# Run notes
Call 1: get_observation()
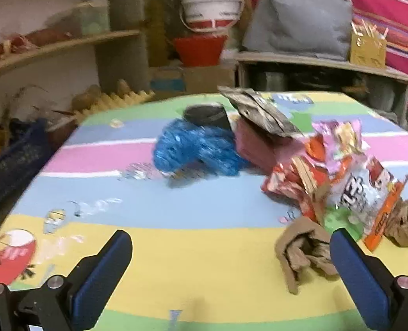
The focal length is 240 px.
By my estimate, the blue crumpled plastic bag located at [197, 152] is 290 millimeters from the camera.
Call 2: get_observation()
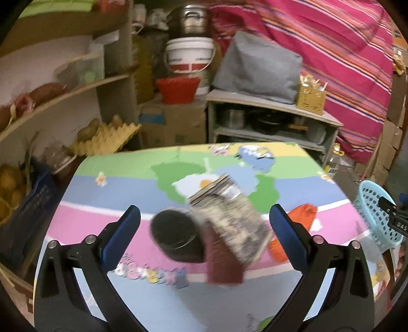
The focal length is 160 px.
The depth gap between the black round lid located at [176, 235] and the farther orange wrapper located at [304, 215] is 73 millimeters.
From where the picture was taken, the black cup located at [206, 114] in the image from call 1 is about 312 millimeters away.
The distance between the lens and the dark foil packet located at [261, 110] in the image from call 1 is 302 millimeters.
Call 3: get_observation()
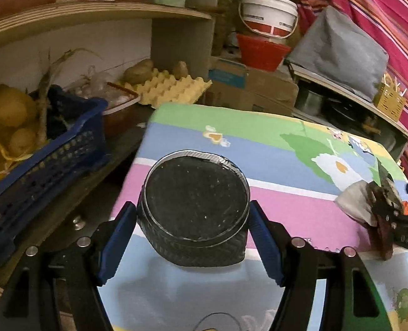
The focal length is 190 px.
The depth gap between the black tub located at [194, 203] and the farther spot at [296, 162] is 211 millimeters.
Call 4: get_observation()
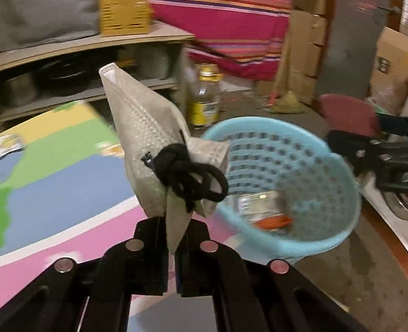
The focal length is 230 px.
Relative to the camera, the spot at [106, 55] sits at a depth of 724 millimeters.
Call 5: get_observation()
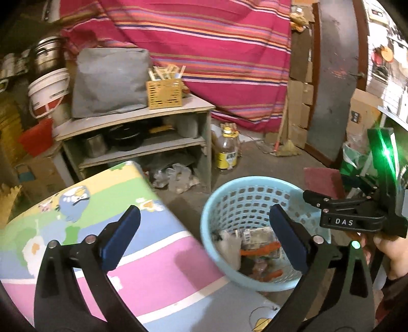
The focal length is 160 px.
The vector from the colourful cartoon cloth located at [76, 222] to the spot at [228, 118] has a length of 1193 millimeters.
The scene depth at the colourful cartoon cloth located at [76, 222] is 239 millimeters.
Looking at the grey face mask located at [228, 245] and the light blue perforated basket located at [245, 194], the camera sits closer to the grey face mask.
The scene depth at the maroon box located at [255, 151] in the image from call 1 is 290 millimeters.
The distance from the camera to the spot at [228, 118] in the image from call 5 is 1223 millimeters.
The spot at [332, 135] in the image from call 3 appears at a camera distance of 388 millimeters.
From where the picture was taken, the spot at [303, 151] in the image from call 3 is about 333 millimeters away.
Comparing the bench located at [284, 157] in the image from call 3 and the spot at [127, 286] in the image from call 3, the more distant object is the bench located at [284, 157] in the image from call 3.
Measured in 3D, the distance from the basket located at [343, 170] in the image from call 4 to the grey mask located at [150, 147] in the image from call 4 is 343 millimeters.
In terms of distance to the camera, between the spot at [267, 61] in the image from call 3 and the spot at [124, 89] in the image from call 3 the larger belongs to the spot at [267, 61] in the image from call 3.
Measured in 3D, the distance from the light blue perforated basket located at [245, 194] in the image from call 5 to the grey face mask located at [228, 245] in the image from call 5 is 126 millimeters.
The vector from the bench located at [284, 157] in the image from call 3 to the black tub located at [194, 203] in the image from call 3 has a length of 261 millimeters.
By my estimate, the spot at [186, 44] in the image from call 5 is 773 millimeters from the camera.
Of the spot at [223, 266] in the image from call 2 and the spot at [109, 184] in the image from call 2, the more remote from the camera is the spot at [109, 184] in the image from call 2.
